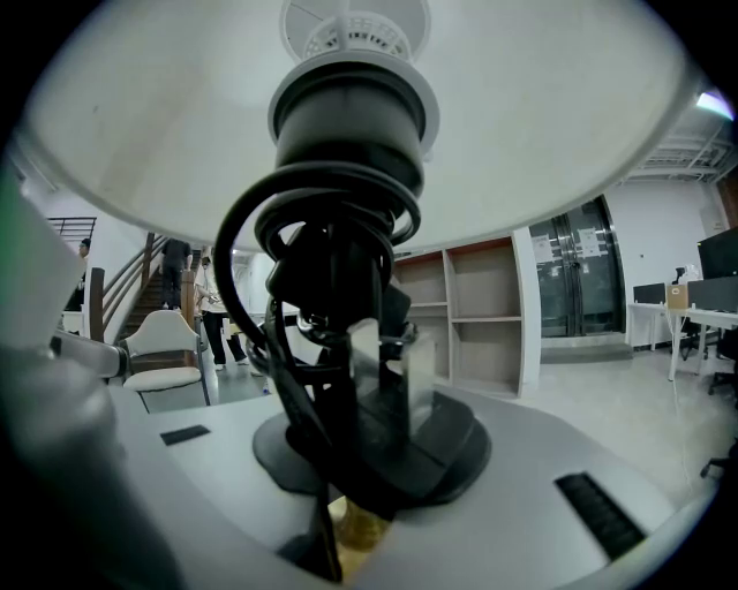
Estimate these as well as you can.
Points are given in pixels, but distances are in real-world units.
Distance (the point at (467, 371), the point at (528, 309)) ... 364 millimeters.
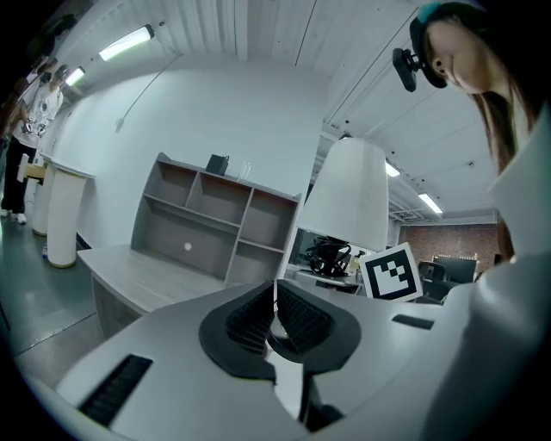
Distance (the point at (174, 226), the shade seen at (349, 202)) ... 885 millimeters.
